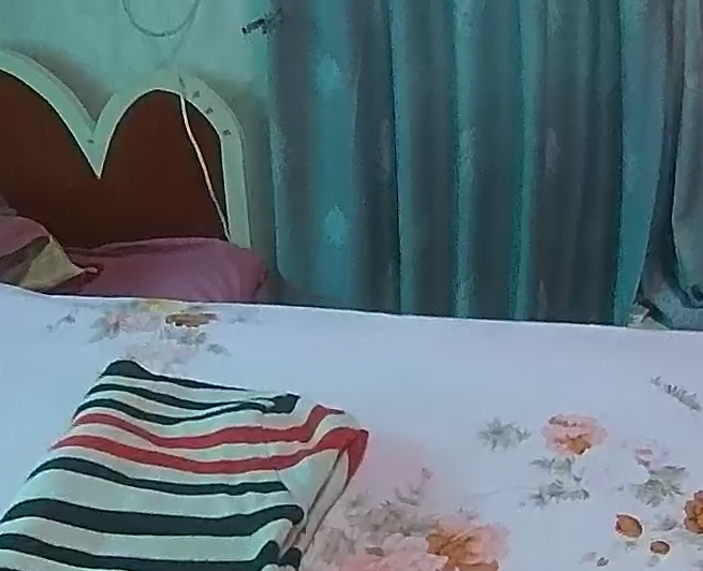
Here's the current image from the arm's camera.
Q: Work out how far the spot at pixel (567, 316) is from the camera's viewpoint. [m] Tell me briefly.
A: Seen from the camera, the spot at pixel (567, 316) lies at a depth of 1.90 m.
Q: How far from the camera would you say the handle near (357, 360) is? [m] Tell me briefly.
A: I can't tell, because I don't see any handle.
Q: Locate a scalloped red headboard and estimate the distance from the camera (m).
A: (58, 154), 2.01 m
